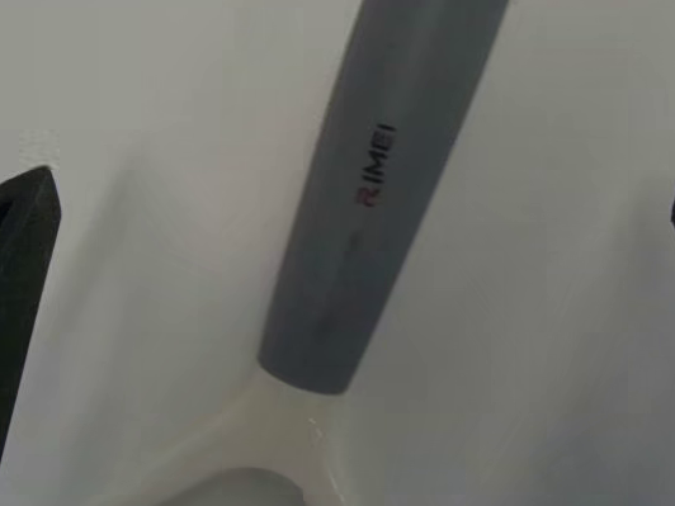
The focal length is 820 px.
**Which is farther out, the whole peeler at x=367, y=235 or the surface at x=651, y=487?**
The surface at x=651, y=487 is the farther one.

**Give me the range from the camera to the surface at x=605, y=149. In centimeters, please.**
Depth: 15.3 centimeters.

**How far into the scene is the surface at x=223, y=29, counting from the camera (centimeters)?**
15.3 centimeters, roughly.

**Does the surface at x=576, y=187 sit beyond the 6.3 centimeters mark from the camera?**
yes

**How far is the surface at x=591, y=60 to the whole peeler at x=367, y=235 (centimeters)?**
My estimate is 5.6 centimeters.

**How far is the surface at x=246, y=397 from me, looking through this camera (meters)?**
About 0.159 meters.

